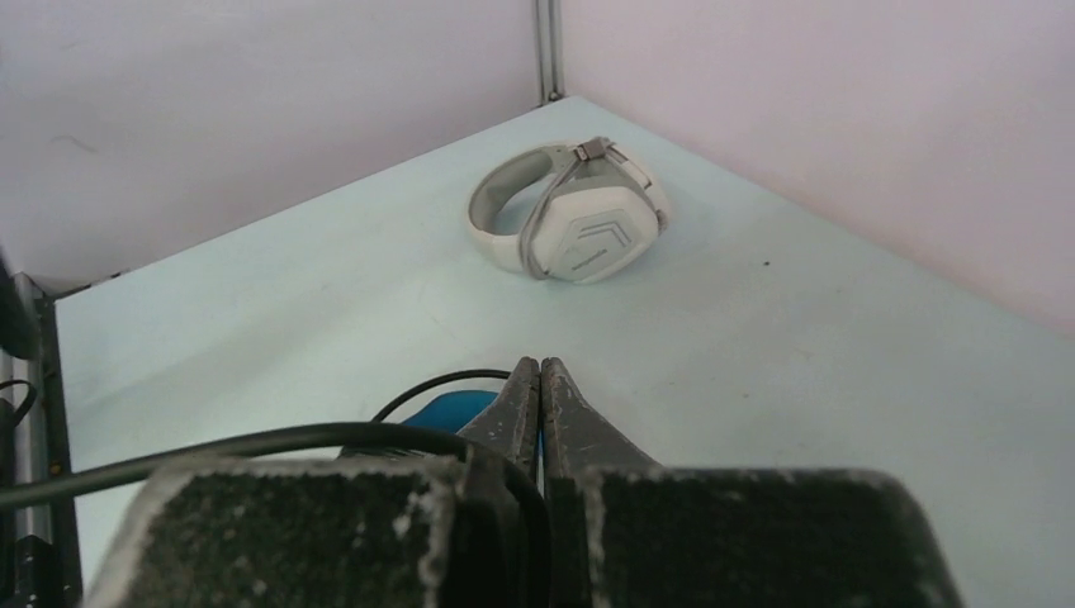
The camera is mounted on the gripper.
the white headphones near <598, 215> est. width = 17.1 centimeters.
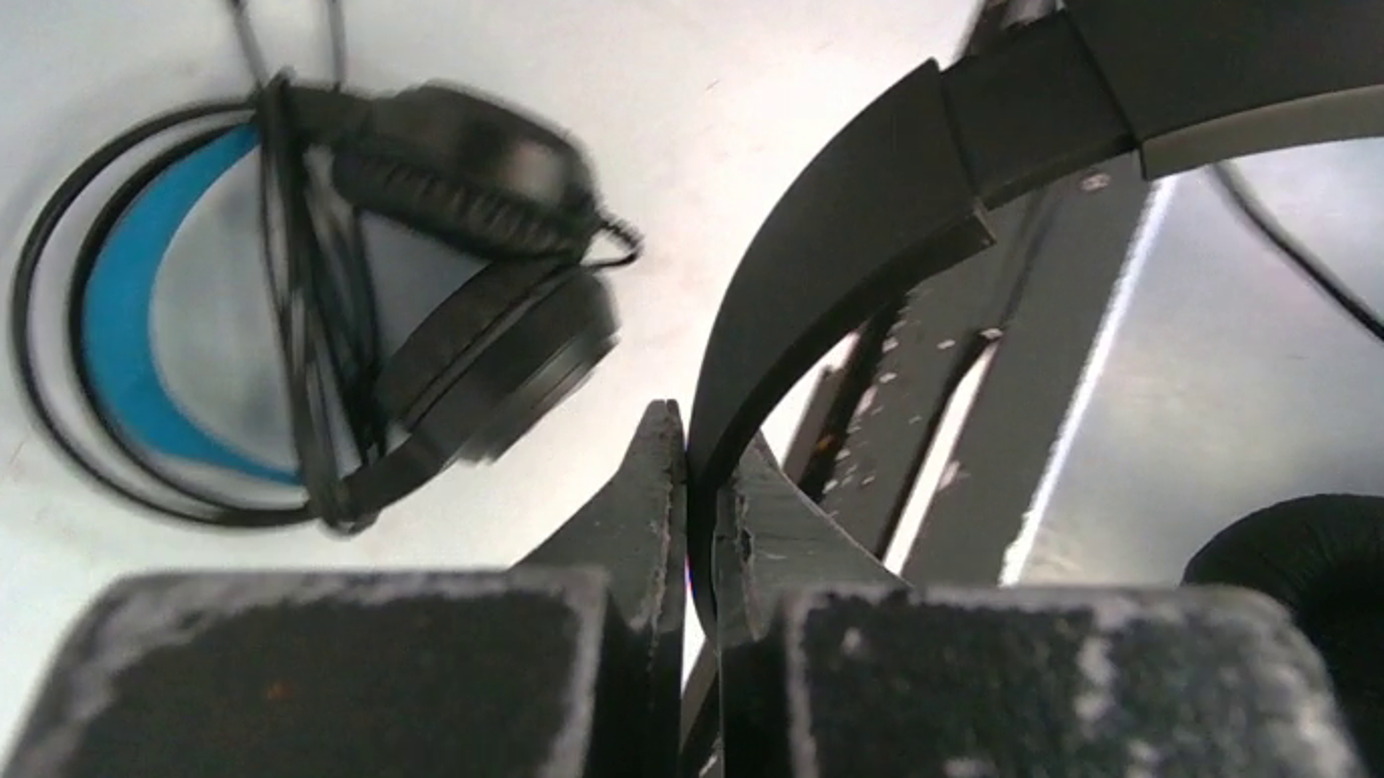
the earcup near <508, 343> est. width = 5.3 centimeters.
